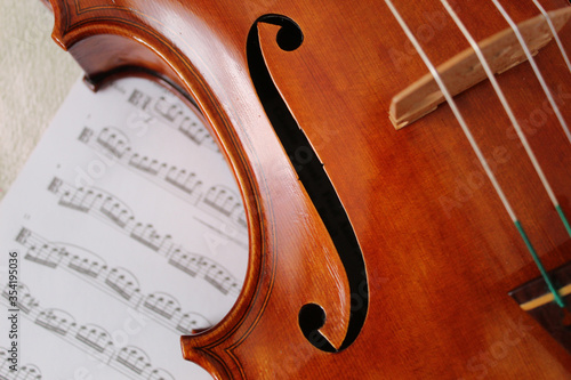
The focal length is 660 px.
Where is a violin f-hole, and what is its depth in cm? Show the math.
Location: (311, 184)
Edges: (265, 15), (352, 341)
Span in pixels = √((352 - 265)² + (341 - 15)²) = 337 px
Actual span ≈ 7.9 cm
Distance from the camera = focal length × actual span / span in pixels = 660 × 7.9 / 337 = 15.5 cm
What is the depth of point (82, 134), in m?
0.20
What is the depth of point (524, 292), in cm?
14.3
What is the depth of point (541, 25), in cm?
14.5
